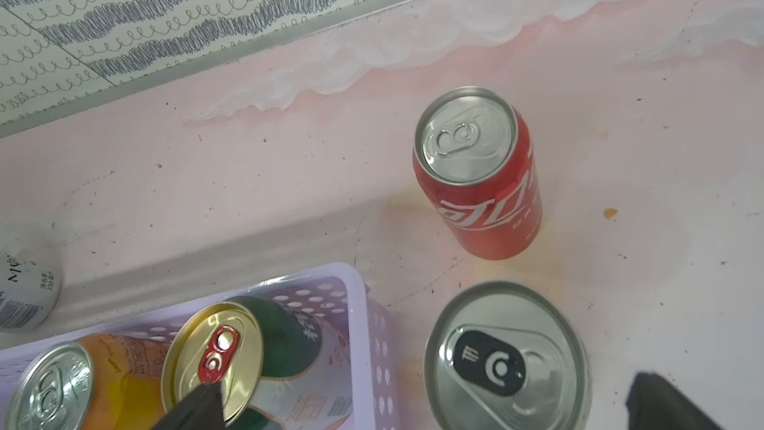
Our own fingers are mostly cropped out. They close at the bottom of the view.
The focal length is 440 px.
1. What is the distance that the fingertips are from the red can @ <476, 151> in cm? Round it.
Approx. 14 centimetres.
2. Along the viewing direction, how far away is the gold-topped can @ <265, 349> in cm? Round it.
Approx. 21 centimetres.
3. Is the gold-topped can @ <265, 349> on the left or right of the gripper as seen in the photo?
Left.
